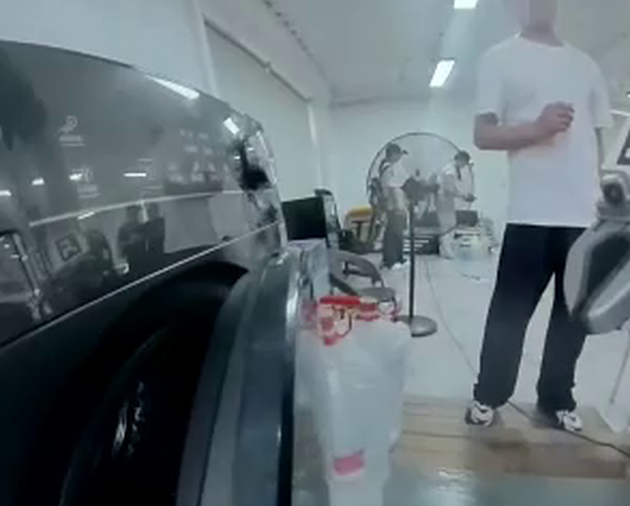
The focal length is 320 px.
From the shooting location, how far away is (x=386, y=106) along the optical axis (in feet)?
18.43

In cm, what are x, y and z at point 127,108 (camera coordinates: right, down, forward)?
(-10.6, -9.4, 17.8)

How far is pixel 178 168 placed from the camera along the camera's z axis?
8.63 inches

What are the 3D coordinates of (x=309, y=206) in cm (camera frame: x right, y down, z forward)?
(-3.7, -35.0, 255.0)

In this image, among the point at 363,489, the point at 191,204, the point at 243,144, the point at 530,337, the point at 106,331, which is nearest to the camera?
the point at 106,331

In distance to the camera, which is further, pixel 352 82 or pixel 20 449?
pixel 352 82

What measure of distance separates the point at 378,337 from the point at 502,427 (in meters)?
0.79

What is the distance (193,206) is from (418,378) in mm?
1928

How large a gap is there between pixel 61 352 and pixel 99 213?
74 mm

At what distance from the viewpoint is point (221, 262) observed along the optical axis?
0.26 m

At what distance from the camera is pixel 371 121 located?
5680 mm

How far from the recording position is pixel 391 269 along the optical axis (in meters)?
4.75

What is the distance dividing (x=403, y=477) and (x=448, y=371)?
1.07 metres

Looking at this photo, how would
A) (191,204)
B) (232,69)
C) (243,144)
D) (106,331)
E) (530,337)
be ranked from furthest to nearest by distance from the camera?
(232,69) > (530,337) > (243,144) > (191,204) > (106,331)

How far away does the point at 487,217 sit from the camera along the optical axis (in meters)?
5.17

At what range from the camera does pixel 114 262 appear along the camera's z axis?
149 millimetres

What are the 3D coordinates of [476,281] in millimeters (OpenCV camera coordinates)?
(1926, 261, 3837)

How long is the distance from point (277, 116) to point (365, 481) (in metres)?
3.61

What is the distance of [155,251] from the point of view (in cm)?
18.1

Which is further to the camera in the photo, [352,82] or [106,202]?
[352,82]

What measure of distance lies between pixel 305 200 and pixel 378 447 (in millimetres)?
2090

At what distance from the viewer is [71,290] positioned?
0.400ft
